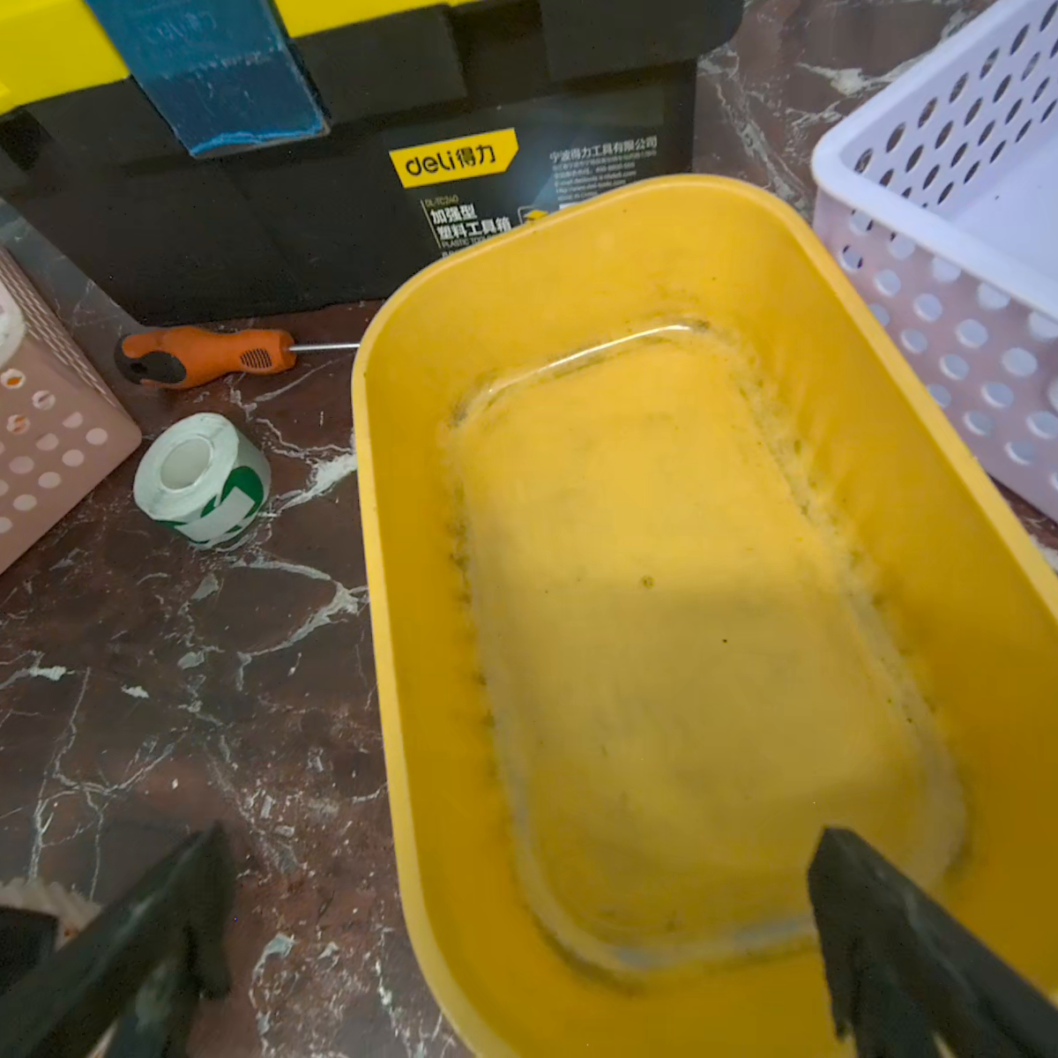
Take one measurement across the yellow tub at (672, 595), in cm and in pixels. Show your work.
Real span ≈ 16.6 cm
Edges: (376, 659), (1055, 579)
Span in the image = √((1055 - 376)² + (659 - 579)²) = 684 px
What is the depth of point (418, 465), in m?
0.237
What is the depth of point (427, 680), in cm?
18.0
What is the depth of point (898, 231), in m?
0.165
